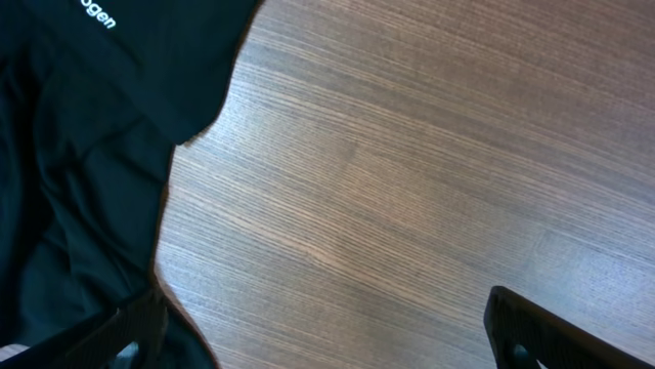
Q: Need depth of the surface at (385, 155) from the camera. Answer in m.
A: 0.256 m
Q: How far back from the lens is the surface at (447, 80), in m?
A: 0.250 m
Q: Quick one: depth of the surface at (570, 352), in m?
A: 0.063 m
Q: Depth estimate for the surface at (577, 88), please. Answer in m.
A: 0.249 m
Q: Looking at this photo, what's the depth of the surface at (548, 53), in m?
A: 0.247 m
